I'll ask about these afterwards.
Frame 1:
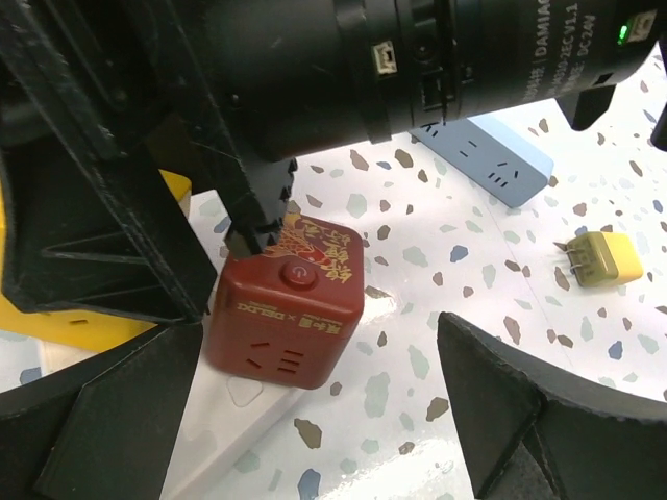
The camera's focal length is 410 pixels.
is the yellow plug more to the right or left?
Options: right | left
right
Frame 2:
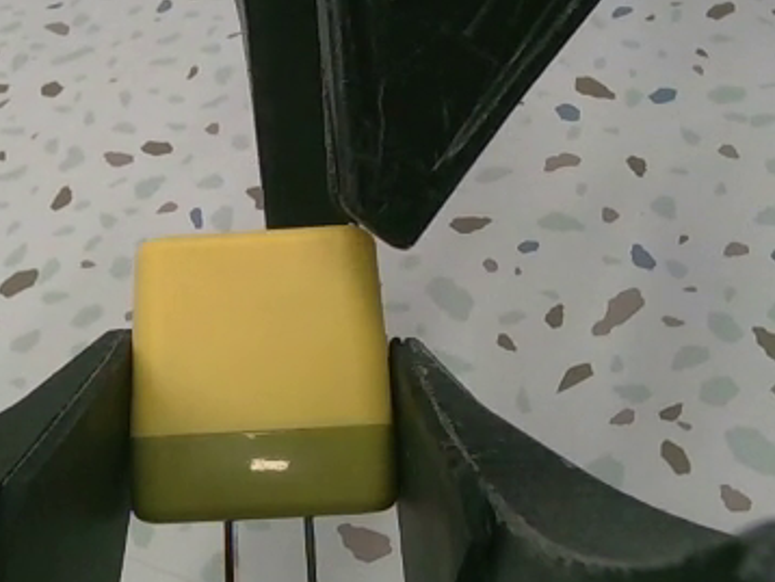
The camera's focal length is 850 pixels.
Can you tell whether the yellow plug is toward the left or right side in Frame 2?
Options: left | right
left
